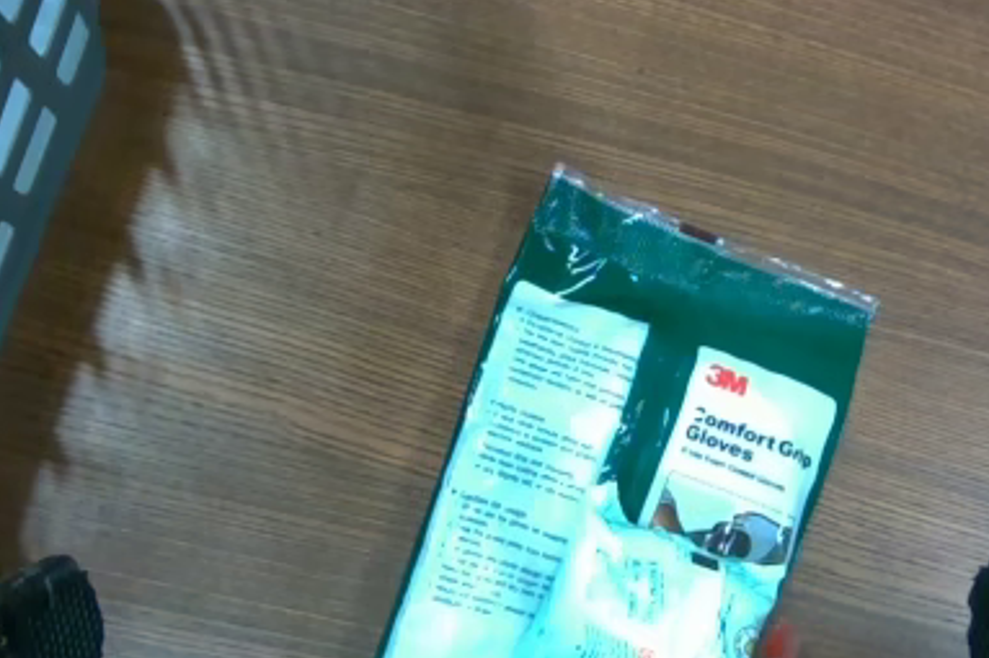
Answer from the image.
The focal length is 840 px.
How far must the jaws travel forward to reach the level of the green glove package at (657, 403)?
Still 18.3 cm.
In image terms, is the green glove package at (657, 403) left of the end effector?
Nope
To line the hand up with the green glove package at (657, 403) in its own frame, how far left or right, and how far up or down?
It's 4.3 cm right and 9.1 cm down in the gripper's frame.
